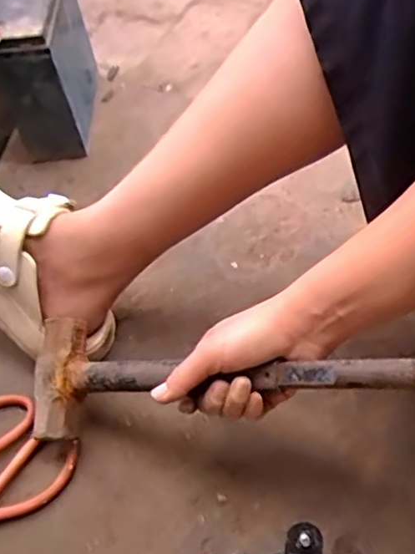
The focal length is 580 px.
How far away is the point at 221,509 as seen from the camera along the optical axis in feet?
1.572

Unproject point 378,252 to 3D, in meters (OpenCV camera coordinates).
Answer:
(0.112, -0.016, 0.376)

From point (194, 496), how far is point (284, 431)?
0.095m

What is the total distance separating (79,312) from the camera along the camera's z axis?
1.790ft

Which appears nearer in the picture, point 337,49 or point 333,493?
point 337,49

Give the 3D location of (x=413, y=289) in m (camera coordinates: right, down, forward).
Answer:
(0.134, 0.008, 0.373)

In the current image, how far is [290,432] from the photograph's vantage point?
0.510 metres

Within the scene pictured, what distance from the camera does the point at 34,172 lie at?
0.758 meters

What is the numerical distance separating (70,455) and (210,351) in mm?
196

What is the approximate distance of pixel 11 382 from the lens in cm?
57.6

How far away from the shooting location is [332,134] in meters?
0.438

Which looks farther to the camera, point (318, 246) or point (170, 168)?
point (318, 246)

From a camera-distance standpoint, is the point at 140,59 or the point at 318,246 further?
the point at 140,59

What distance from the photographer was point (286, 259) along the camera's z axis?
0.627m

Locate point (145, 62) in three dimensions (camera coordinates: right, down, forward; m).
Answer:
(-0.090, -0.315, 0.864)

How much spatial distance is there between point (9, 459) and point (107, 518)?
0.104 meters

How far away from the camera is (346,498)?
473mm

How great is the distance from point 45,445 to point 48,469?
20 mm

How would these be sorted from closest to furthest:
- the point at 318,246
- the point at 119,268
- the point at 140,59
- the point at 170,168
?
the point at 170,168 < the point at 119,268 < the point at 318,246 < the point at 140,59

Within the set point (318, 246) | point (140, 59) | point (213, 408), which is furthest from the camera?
point (140, 59)

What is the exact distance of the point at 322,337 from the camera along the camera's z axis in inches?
15.68

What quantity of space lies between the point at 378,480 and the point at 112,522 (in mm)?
224

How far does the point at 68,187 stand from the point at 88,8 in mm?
381
